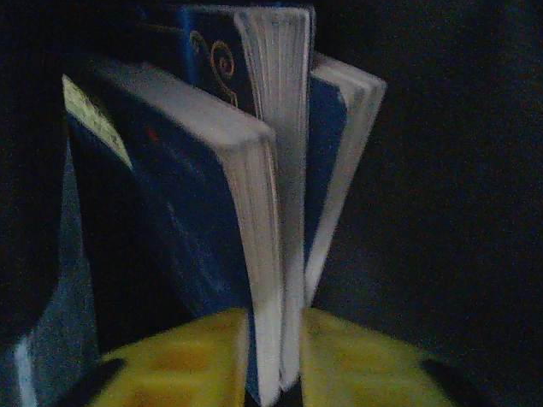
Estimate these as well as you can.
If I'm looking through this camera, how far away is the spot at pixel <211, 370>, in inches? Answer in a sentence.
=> In this image, the depth of the spot at pixel <211, 370> is roughly 2.4 in.
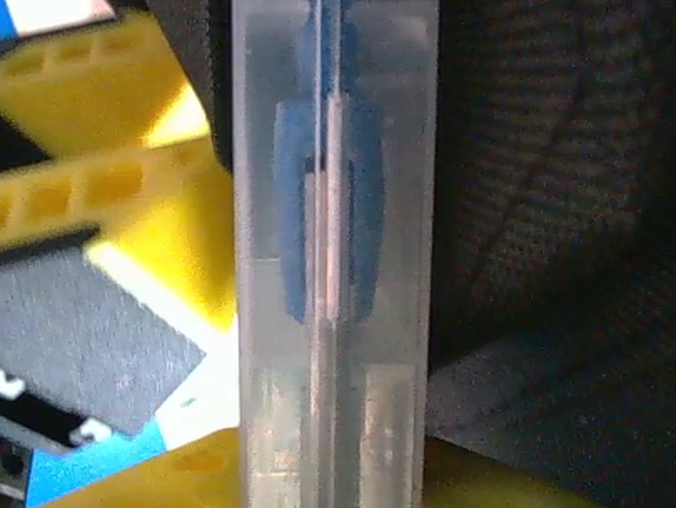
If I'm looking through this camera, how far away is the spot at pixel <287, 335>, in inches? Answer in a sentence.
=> In this image, the depth of the spot at pixel <287, 335> is roughly 2.4 in.
